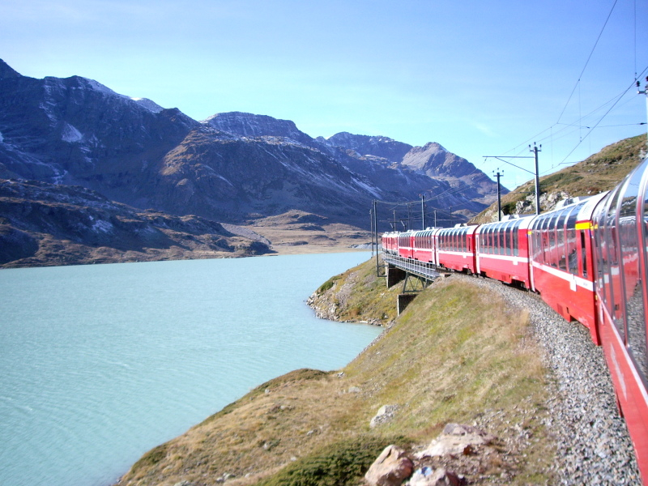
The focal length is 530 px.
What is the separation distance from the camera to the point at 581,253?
1306 cm

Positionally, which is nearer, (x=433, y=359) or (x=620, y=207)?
(x=620, y=207)

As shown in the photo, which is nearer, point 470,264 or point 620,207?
point 620,207

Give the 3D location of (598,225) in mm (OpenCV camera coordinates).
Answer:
(5060, -320, 9805)

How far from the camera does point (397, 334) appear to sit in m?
30.0

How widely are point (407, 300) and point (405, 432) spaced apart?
96.1 feet

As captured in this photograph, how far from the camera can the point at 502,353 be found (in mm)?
15188

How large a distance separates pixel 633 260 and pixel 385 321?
41.6 m

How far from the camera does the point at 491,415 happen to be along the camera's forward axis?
11195mm

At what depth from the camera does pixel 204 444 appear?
19016mm

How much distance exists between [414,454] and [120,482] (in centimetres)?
1382

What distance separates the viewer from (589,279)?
479 inches

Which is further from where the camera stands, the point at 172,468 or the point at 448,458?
the point at 172,468

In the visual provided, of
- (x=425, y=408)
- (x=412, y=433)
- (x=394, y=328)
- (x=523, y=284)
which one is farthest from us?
(x=394, y=328)

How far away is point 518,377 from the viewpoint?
40.9 ft

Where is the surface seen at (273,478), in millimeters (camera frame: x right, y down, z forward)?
(-1160, 5392, 12211)

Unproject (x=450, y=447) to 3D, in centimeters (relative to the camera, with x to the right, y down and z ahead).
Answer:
(228, 368, 959)

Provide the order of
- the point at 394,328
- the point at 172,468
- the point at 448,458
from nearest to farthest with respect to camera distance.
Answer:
the point at 448,458, the point at 172,468, the point at 394,328

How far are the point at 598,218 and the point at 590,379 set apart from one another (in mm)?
3251

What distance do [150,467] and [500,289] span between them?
17.5 metres

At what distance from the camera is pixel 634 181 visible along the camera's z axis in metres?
6.18

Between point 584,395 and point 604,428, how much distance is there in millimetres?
1668

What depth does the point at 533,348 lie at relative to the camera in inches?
551
